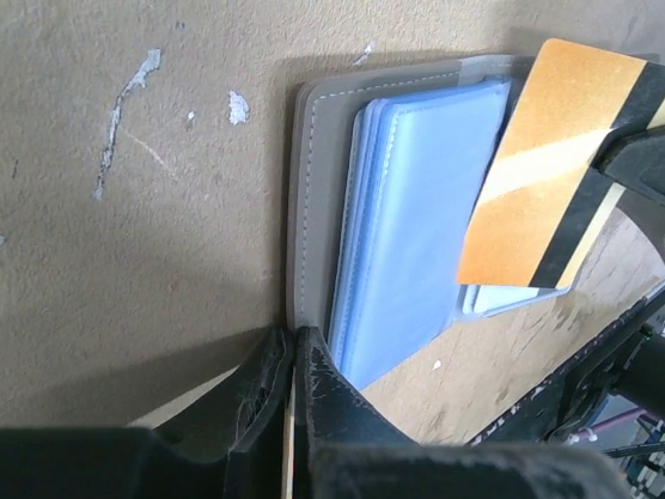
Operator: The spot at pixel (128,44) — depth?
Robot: 90 millimeters
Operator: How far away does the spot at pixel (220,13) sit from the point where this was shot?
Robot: 98 millimeters
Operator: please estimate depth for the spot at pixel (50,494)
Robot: 29 millimeters
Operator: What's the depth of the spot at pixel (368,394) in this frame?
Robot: 204 millimeters
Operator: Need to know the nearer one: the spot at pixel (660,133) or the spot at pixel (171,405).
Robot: The spot at pixel (171,405)
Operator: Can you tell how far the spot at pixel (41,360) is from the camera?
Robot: 105 millimeters
